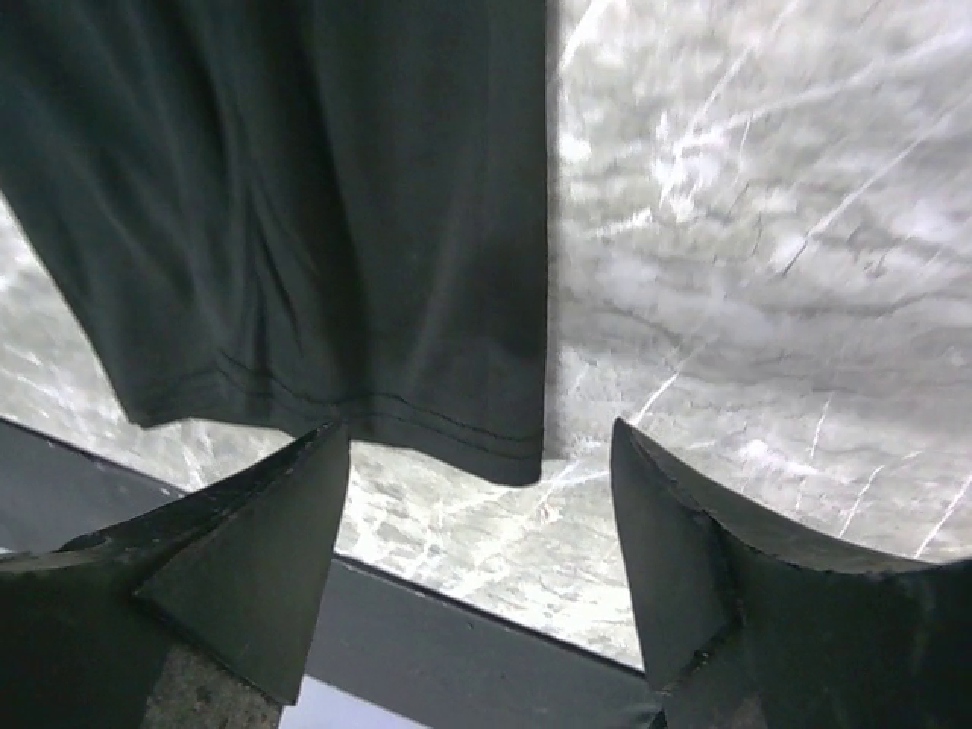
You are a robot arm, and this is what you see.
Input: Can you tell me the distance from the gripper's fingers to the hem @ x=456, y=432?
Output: The gap is 6.0cm.
